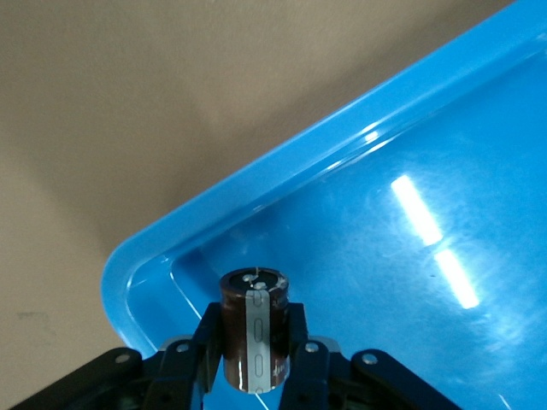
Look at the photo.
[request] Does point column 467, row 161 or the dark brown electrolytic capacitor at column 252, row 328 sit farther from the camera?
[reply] point column 467, row 161
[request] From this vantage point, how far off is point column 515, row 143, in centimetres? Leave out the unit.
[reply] 14.9
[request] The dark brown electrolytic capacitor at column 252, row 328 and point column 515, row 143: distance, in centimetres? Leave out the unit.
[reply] 14.2
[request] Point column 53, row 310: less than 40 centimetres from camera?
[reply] Yes.
